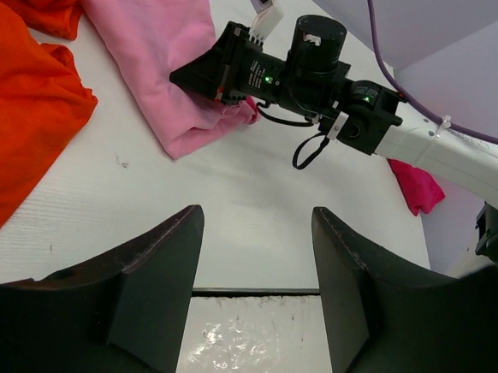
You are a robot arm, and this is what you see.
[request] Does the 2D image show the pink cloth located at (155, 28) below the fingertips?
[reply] no
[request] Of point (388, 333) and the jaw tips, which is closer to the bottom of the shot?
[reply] point (388, 333)
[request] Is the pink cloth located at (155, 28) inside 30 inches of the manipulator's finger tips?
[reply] yes
